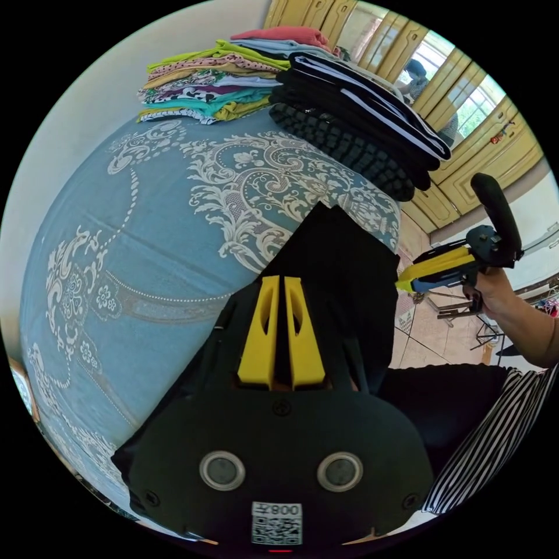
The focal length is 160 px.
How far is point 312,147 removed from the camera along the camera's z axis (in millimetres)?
333

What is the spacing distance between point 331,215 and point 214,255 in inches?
8.59

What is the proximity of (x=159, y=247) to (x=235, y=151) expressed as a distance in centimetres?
26.7

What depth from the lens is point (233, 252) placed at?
242 millimetres

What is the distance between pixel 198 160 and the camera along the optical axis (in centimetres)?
26.9

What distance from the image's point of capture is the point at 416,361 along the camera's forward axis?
101.6cm

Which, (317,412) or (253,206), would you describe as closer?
(317,412)

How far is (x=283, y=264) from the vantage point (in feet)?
0.81

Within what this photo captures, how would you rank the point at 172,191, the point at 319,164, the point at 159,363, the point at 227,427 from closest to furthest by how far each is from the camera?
the point at 227,427, the point at 159,363, the point at 172,191, the point at 319,164

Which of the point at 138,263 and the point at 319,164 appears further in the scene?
the point at 319,164

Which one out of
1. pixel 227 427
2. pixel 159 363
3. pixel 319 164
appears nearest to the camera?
pixel 227 427

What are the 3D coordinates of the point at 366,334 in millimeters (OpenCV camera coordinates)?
(141, 82, 243)

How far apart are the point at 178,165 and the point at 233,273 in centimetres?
29.4

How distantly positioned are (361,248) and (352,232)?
1.38 inches

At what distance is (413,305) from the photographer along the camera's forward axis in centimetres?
107.9

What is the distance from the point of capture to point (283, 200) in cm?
27.6

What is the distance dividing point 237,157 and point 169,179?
0.507 ft

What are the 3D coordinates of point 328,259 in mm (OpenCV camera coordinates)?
(78, -41, 260)

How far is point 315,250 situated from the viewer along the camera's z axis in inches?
10.26

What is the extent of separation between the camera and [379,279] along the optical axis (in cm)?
26.8

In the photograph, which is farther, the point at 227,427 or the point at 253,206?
the point at 253,206

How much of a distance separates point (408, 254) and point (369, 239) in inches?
52.74

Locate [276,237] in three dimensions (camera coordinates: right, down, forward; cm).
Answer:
(-0.7, -7.6, 25.8)
